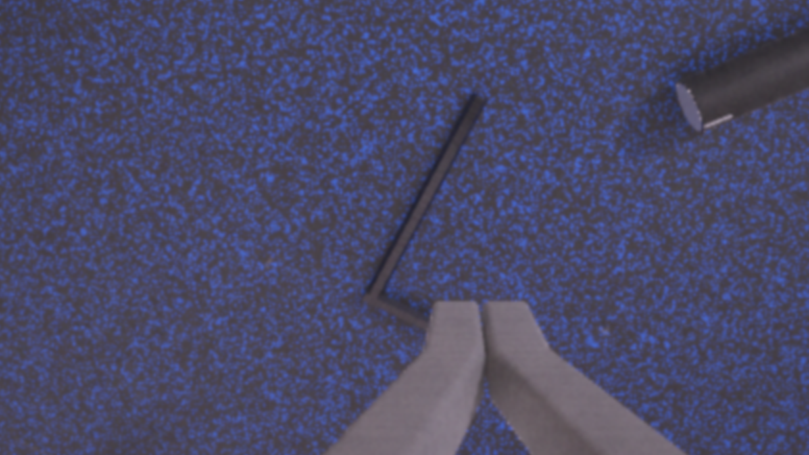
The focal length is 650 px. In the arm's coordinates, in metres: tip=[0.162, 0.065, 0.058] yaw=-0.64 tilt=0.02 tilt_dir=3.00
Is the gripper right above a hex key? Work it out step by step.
Hex key: at (417, 217)
Spot straight below the gripper: (464, 191)
Offset right in the image ≈ -0.016 m
Offset up in the image ≈ -0.008 m
Image right, in the arm's axes = (cos(yaw), sin(yaw)) = (cos(-0.64), sin(-0.64)) = (0.802, -0.597)
Image up, in the arm's axes = (-sin(yaw), cos(yaw)) = (0.597, 0.802)
Move = offset right × image right + offset up × image up = -0.016 × (0.802, -0.597) + (-0.008) × (0.597, 0.802) = (-0.018, 0.003) m
New position = tip + move = (0.162, 0.065) + (-0.018, 0.003) = (0.144, 0.068) m
Length of the move = √((-0.018)² + 0.003²) = 0.018 m
Lined up (within 0.02 m)? 0.018 < 0.02, so yes
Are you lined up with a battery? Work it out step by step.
Battery: at (794, 62)
Spot straight below the gripper: (464, 191)
Offset right in the image ≈ 0.098 m
Offset up in the image ≈ 0.046 m
Image right, in the arm's axes = (cos(yaw), sin(yaw)) = (cos(-0.64), sin(-0.64)) = (0.802, -0.597)
Image up, in the arm's axes = (-sin(yaw), cos(yaw)) = (0.597, 0.802)
Move = offset right × image right + offset up × image up = 0.098 × (0.802, -0.597) + 0.046 × (0.597, 0.802) = (0.106, -0.022) m
New position = tip + move = (0.162, 0.065) + (0.106, -0.022) = (0.268, 0.043) m
Length of the move = √(0.106² + (-0.022)²) = 0.108 m
Lined up (within 0.02 m)? 0.108 ≥ 0.02, so no
